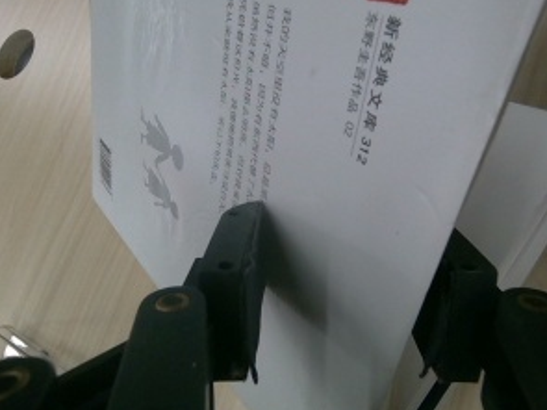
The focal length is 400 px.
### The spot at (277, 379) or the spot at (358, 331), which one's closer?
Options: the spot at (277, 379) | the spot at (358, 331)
the spot at (358, 331)

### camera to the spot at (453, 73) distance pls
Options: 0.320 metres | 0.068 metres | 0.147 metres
0.068 metres

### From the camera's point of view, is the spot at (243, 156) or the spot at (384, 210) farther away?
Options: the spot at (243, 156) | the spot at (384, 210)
the spot at (243, 156)

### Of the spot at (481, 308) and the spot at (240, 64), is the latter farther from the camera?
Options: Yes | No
Yes

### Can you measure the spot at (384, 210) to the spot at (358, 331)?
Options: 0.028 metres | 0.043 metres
0.028 metres

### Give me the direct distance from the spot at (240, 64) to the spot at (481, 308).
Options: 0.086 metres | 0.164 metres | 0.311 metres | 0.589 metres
0.086 metres

